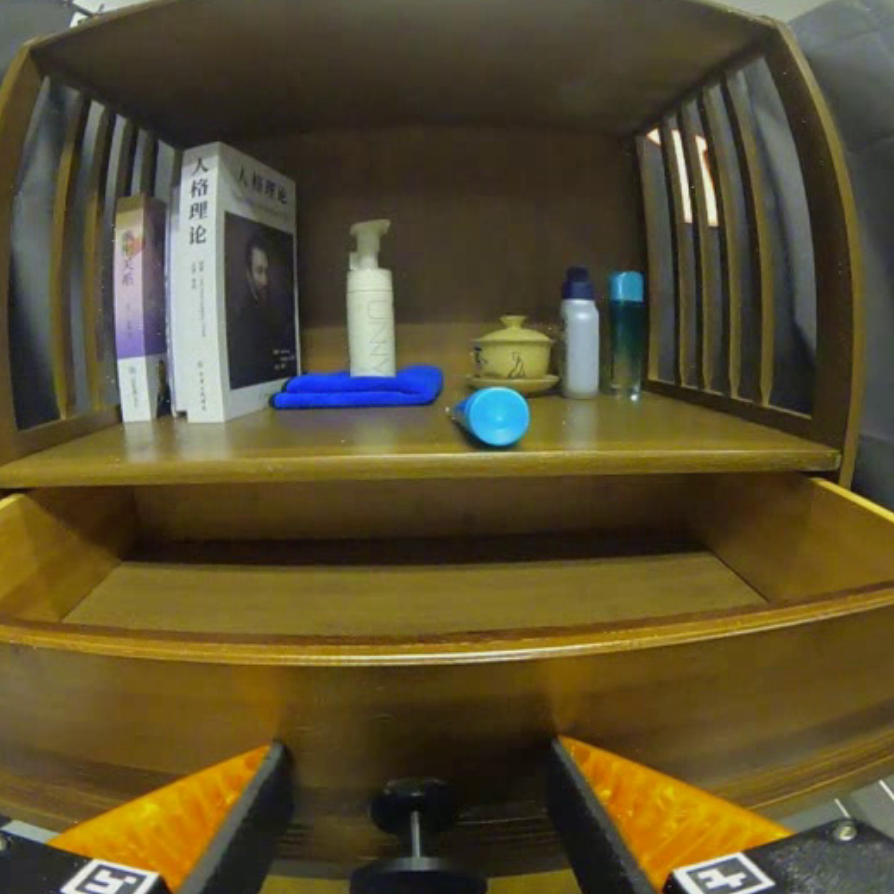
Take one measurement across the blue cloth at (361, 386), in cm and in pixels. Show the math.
Actual size: about 14.0 cm
Opposite edges: (281, 391), (441, 383)
Apparent size = sqrt((441 - 281)^2 + (391 - 383)^2) = 160 px
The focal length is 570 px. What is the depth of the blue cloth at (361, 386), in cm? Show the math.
Depth = focal length * actual size / apparent size = 570 * 14.0 / 160 = 49.9 cm
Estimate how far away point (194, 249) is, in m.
0.375
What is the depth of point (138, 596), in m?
0.378
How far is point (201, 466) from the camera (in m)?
0.290
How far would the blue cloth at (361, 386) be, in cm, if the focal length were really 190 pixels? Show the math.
Depth = focal length * actual size / apparent size = 190 * 14.0 / 160 = 16.6 cm
